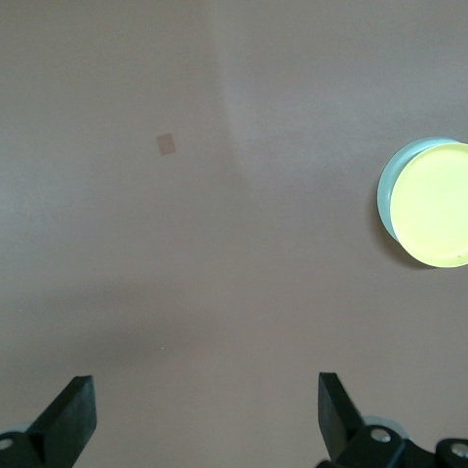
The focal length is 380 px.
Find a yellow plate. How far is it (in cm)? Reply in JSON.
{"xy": [450, 194], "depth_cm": 57.3}
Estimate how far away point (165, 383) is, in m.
0.607
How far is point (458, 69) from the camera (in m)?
0.572
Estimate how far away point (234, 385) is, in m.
0.611
